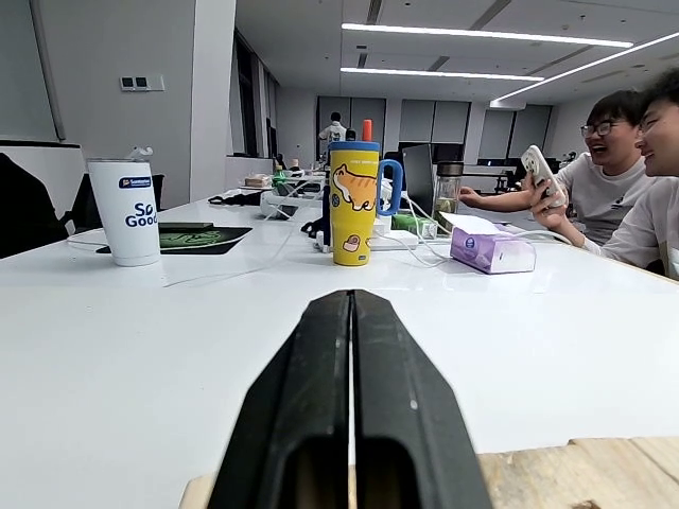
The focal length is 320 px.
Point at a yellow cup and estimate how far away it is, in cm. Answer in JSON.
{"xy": [357, 170], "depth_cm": 51.3}
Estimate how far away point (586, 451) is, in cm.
17.4
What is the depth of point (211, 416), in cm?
21.9
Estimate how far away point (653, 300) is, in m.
0.444
